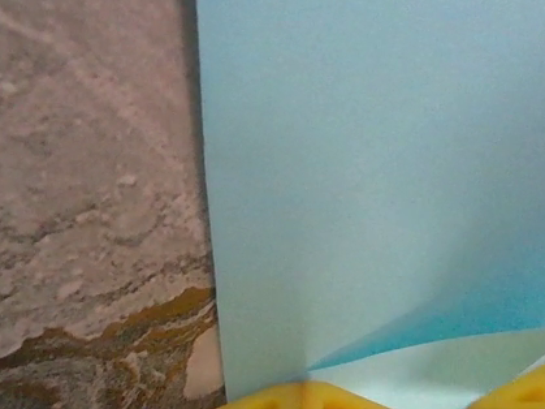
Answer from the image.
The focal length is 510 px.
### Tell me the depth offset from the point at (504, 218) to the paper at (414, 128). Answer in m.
-0.021 m.

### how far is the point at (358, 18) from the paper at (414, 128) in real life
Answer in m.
0.022 m.

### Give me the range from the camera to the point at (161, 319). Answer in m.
0.072 m.

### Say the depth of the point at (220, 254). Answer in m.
0.073 m.

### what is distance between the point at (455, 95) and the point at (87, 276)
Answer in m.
0.064 m.

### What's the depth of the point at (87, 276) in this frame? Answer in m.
0.064 m.

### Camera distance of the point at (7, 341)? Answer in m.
0.062 m.

